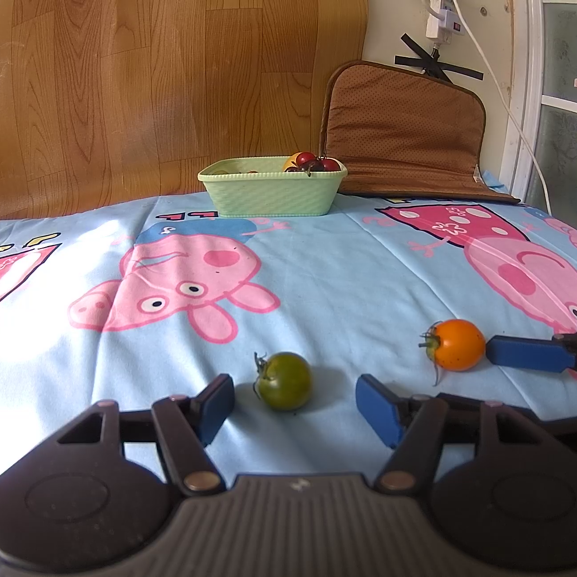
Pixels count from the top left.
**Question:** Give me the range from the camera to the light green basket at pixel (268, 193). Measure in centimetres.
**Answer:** 34.6 cm

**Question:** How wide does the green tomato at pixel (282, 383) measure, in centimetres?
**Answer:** 2.6 cm

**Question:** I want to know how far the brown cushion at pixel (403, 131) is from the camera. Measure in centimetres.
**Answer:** 54.0 cm

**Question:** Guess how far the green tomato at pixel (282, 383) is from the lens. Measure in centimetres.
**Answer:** 14.4 cm

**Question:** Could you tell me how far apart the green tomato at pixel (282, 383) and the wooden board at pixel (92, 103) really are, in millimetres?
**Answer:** 552 mm

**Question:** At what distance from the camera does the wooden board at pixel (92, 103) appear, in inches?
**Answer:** 15.2 in

